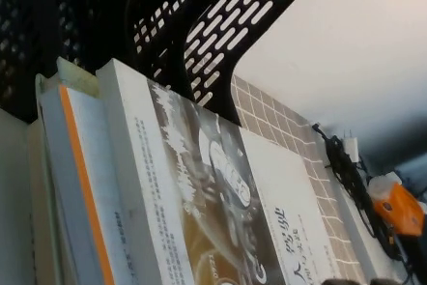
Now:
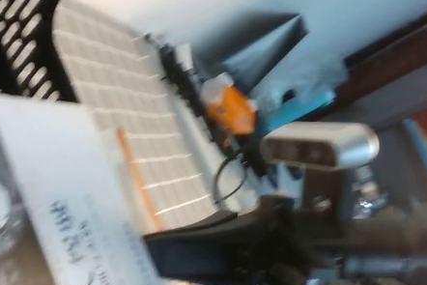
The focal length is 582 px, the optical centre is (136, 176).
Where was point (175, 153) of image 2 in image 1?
[334, 234]
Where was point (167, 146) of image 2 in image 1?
[328, 226]
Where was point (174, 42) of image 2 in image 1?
[340, 136]
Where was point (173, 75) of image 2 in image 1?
[338, 165]
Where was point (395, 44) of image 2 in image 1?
out of view
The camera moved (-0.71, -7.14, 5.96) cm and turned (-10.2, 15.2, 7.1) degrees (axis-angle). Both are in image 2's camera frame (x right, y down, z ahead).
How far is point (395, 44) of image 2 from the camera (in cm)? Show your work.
In image 1: out of view, so can't triangulate
Estimated depth ≈ 200.4 cm
